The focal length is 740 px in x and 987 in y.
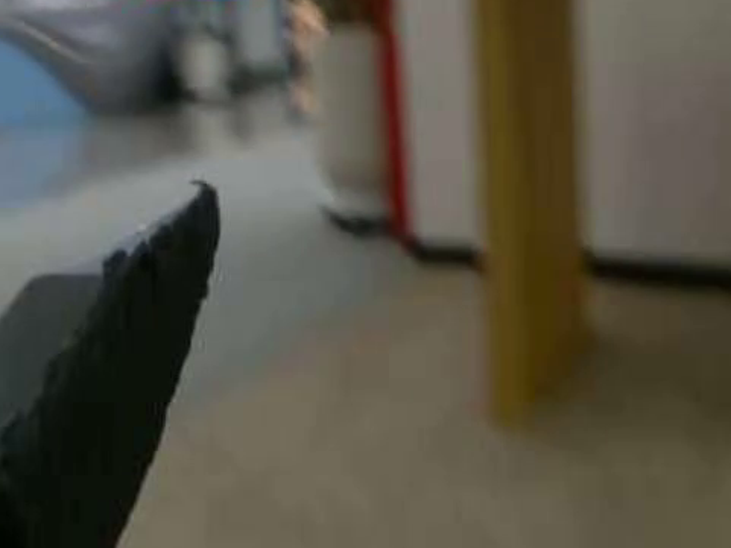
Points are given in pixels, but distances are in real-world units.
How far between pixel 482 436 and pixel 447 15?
920mm

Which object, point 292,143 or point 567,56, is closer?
point 567,56

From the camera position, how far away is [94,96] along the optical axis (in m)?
6.37

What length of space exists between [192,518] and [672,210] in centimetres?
109.5

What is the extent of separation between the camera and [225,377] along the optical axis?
151.8 cm

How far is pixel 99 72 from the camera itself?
6.35 m

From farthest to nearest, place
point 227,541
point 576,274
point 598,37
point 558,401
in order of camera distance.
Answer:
point 598,37
point 576,274
point 558,401
point 227,541

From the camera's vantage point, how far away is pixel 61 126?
242.15 inches

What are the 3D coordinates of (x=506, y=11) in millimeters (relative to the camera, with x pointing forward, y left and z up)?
(1095, -220, 304)

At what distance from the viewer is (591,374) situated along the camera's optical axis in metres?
1.28

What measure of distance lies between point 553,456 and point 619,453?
0.10 metres

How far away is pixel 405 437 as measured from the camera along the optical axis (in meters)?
1.20

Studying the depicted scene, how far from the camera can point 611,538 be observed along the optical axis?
0.90 meters

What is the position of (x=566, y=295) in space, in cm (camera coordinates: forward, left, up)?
(134.5, -38.1, -3.0)

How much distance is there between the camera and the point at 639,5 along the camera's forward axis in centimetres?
153.1

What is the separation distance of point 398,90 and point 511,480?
1.19 m

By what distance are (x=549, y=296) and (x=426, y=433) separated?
29.3 centimetres

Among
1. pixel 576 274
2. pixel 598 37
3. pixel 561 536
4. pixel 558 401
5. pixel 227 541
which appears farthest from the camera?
pixel 598 37

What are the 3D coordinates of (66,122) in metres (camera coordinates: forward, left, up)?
(6.300, 2.396, 0.942)

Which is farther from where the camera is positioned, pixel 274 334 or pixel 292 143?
pixel 292 143

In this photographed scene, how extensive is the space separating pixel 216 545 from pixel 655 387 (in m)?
0.72

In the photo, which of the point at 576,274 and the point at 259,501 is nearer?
the point at 259,501

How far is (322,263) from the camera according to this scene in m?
2.13
